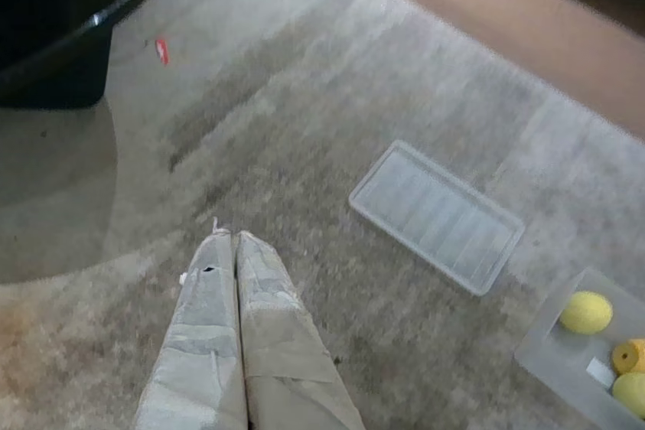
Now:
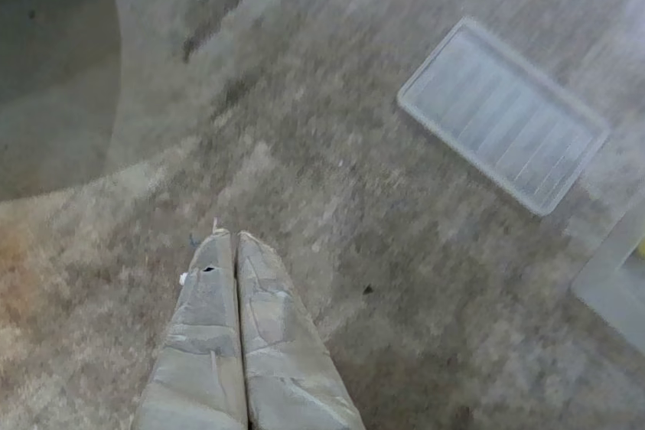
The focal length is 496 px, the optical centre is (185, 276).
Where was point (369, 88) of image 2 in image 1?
[324, 193]
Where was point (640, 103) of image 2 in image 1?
[545, 207]
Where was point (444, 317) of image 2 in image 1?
[407, 386]
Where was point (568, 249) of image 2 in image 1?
[507, 325]
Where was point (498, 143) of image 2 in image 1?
[436, 237]
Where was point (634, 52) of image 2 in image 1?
[533, 168]
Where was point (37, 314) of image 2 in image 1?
[35, 384]
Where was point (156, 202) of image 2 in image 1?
[146, 285]
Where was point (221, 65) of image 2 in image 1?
[201, 174]
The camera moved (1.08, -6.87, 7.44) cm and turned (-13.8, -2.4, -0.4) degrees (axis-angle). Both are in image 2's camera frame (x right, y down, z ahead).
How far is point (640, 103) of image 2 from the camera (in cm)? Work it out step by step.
Same point in image 1: (545, 207)
Lens distortion: small
Corrected for the turn = (545, 207) rotated by (13.8, 2.4, 0.4) degrees = (605, 77)
Disparity in x = 605 - 640 = -35 px
Pixels from centre = 605 - 185 = 420 px
Depth = (focal length · move right - pixels from centre · move ahead) / disparity = (496 · 1.08 - 420 · 7.44) / (-35) = (535.68 - 3124.8) / (-35) = -2589.12 / (-35) = 74.0 cm
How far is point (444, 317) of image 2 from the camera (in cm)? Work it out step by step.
Same point in image 1: (407, 386)
Lens distortion: small
Corrected for the turn = (407, 386) rotated by (13.8, 2.4, 0.4) degrees = (426, 267)
Disparity in y = 267 - 317 = -50 px
Pixels from centre = 267 - 276 = -9 px
Depth = (focal length · move down - pixels from centre · move ahead) / disparity = (496 · (-6.87) - (-9) · 7.44) / (-50) = (-3407.52 - (-66.96)) / (-50) = -3340.56 / (-50) = 66.8 cm
